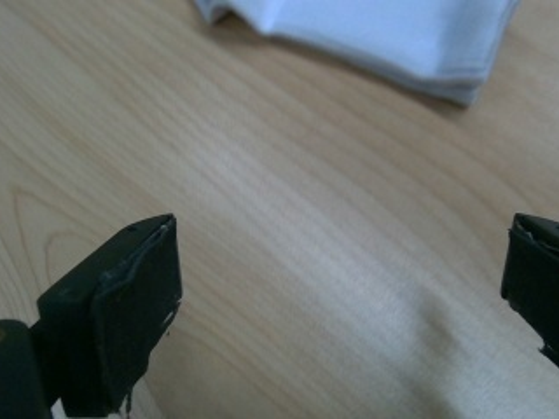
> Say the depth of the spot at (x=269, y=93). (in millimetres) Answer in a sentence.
From the viewpoint of this photo, the spot at (x=269, y=93) is 175 millimetres away.
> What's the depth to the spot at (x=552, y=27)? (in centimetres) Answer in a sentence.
The spot at (x=552, y=27) lies at roughly 17.9 centimetres from the camera.
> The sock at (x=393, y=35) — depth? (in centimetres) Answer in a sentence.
In this image, the depth of the sock at (x=393, y=35) is roughly 17.0 centimetres.
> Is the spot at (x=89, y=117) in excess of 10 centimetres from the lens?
Yep
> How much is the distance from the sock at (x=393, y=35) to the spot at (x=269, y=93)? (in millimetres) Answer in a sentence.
The distance separating the sock at (x=393, y=35) and the spot at (x=269, y=93) is roughly 63 millimetres.
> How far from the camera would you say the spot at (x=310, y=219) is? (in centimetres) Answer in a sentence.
The spot at (x=310, y=219) appears at a camera distance of 14.6 centimetres.
